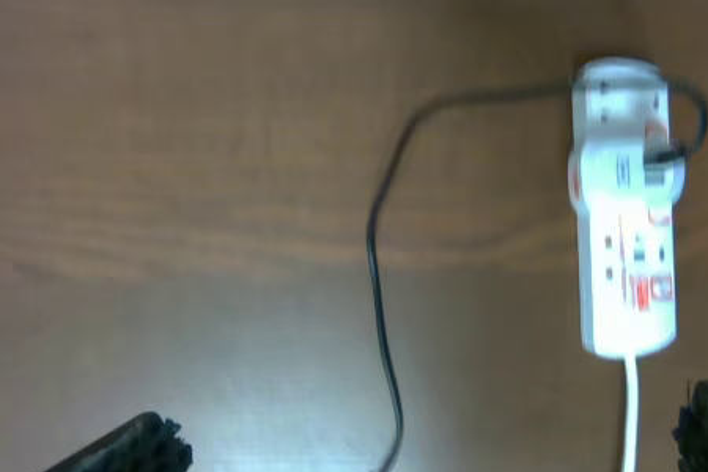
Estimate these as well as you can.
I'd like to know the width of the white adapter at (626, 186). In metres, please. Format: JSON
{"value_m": 0.067}
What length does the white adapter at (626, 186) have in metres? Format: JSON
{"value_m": 0.214}
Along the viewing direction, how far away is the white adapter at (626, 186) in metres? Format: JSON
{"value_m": 0.327}
